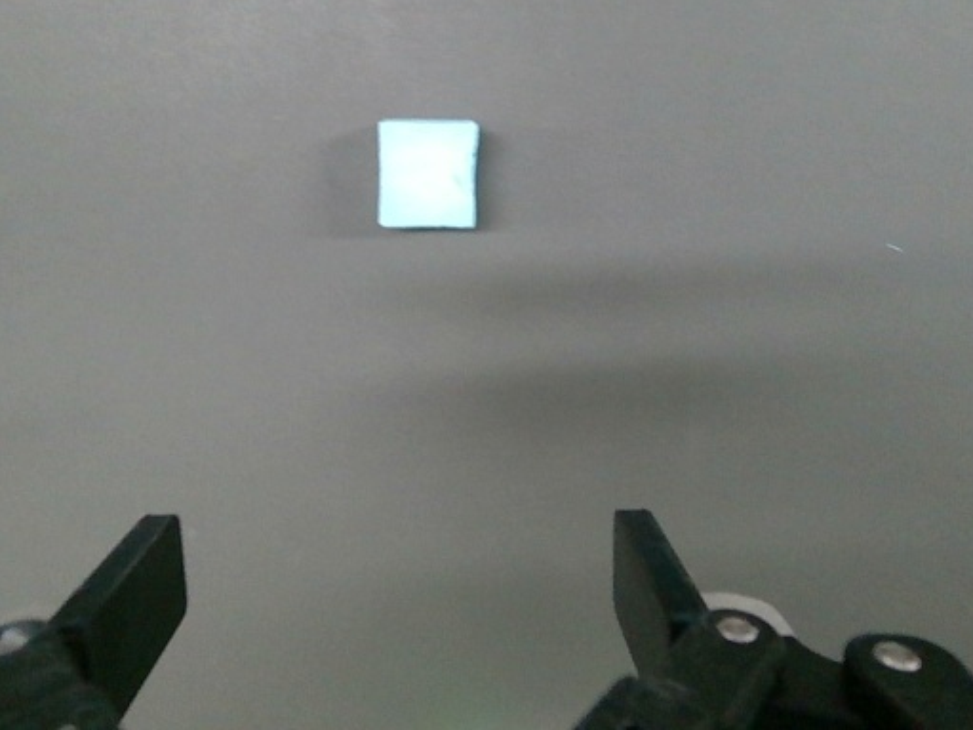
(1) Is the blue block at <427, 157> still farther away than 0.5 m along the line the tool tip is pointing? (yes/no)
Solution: no
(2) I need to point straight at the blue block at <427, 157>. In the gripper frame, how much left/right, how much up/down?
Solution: left: 0.002 m and up: 0.111 m
